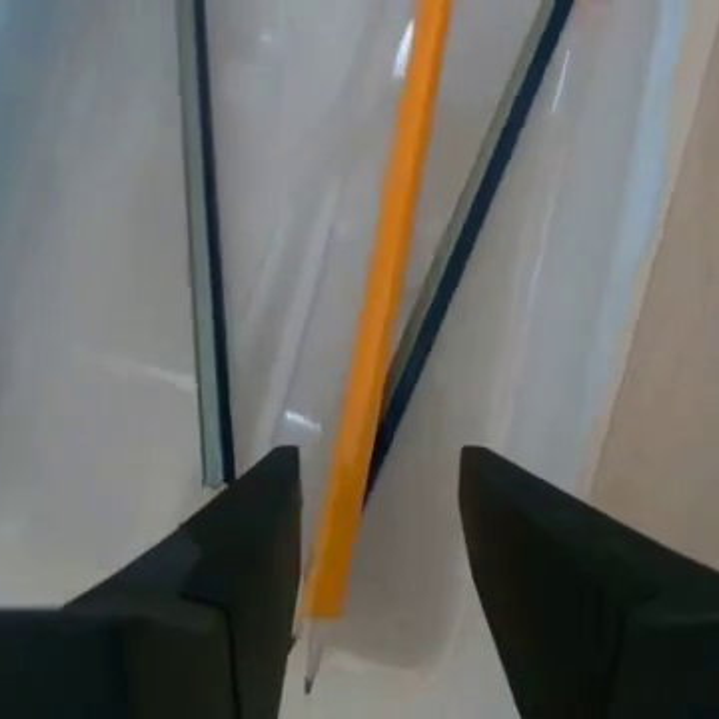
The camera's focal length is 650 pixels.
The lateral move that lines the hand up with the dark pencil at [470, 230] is 0.9 inches to the right.
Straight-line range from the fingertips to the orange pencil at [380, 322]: 1.4 inches.
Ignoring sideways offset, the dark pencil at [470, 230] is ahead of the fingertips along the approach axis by 2.0 inches.
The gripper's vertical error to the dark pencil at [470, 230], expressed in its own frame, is 1.3 inches up.
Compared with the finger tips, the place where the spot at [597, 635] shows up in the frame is lower.
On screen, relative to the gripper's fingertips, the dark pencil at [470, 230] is higher.
